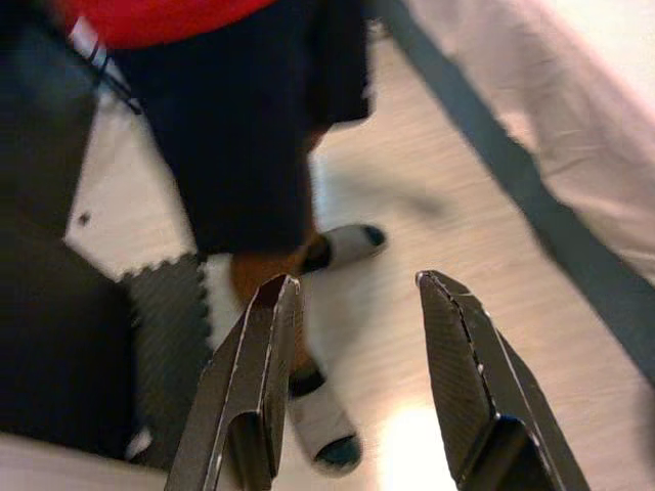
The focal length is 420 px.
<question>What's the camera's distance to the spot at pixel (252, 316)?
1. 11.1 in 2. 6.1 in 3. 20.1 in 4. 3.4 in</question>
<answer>4</answer>
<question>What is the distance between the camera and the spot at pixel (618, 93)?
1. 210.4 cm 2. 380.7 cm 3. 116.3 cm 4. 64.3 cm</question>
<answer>4</answer>
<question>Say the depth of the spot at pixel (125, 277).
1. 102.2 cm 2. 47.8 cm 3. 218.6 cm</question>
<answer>1</answer>
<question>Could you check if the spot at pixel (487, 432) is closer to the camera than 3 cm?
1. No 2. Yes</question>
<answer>1</answer>
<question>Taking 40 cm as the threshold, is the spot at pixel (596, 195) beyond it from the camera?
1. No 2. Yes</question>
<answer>2</answer>
